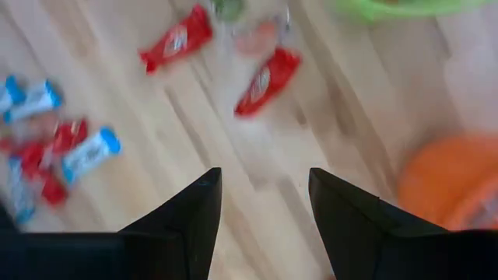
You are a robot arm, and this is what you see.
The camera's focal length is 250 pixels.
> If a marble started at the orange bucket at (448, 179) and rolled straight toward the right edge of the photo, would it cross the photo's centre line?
no
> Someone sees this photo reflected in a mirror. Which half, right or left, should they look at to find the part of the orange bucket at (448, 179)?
left
